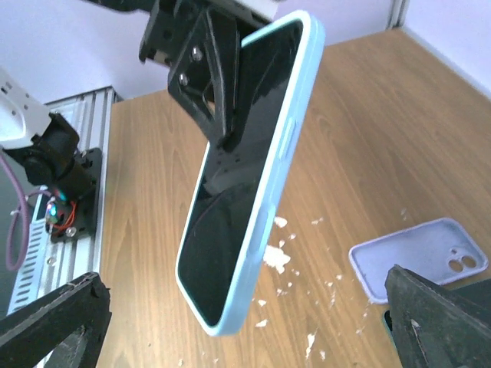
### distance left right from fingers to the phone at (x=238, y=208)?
left by 4 mm

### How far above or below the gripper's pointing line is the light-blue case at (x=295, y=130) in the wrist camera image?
up by 37 mm

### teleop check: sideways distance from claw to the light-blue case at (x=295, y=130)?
right by 20 mm

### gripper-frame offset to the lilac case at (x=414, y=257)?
right by 213 mm, down by 178 mm, forward by 228 mm

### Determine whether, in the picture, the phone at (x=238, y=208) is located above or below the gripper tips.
above

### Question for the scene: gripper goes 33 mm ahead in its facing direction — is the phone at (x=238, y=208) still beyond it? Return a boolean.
true

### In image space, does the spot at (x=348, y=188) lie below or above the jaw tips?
above

